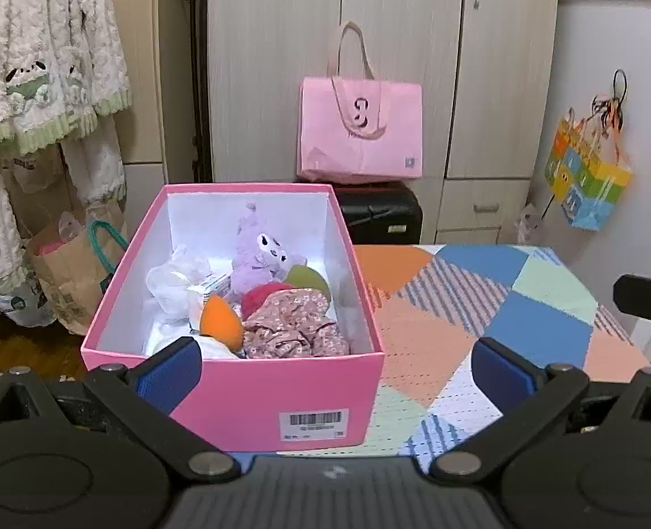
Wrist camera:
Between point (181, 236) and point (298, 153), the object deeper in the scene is point (298, 153).
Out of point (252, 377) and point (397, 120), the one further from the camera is point (397, 120).
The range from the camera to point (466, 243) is 1394 millimetres.
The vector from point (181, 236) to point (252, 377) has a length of 299 millimetres.
